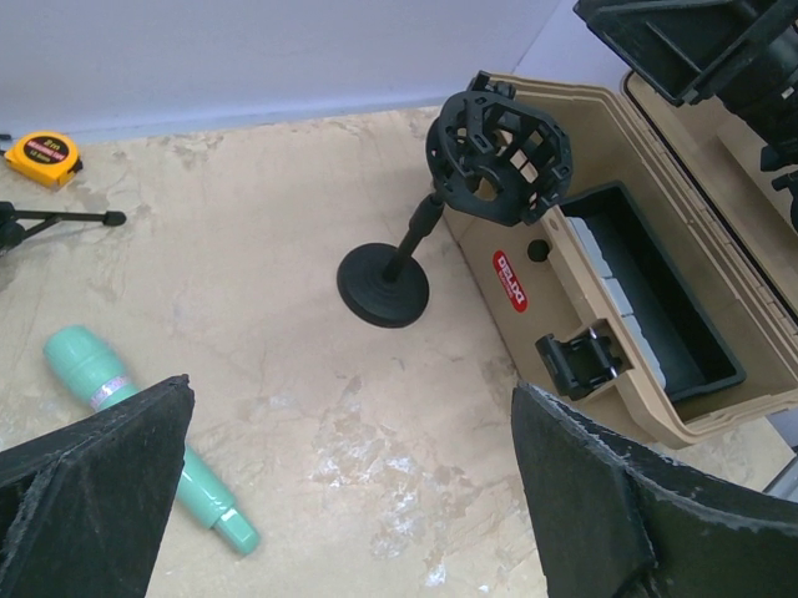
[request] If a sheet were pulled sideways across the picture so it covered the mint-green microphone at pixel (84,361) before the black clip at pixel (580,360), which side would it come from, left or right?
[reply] left
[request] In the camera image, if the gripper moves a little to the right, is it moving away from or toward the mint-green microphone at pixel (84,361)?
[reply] away from
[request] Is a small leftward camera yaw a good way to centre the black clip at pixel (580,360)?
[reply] no
